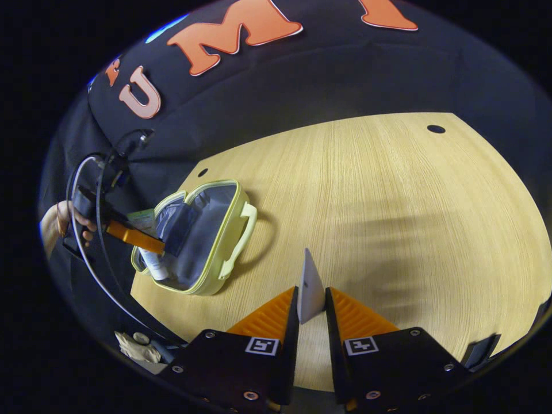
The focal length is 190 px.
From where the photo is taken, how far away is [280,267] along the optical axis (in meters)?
0.300

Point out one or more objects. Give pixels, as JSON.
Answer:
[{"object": "white tube", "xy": [310, 287]}]

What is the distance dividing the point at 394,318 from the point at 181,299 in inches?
17.36

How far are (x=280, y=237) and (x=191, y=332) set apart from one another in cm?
32.1

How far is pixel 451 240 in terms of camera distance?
0.183 metres

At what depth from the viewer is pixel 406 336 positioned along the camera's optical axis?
51 millimetres

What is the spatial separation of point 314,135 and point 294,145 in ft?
0.248

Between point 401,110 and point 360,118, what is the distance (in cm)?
15.1

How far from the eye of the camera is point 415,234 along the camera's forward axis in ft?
0.735

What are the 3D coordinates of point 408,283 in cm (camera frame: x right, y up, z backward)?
(17.8, -12.1, -18.6)

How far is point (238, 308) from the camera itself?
28.2 centimetres

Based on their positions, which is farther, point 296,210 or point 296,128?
point 296,128

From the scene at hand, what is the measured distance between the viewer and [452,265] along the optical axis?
0.161 m

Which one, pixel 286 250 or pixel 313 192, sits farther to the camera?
pixel 313 192

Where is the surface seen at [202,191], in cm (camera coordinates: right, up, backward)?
(-20.4, 4.9, -48.1)

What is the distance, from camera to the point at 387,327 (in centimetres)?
6.8

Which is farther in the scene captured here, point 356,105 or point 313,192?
point 356,105

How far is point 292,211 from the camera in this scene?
37.0 cm
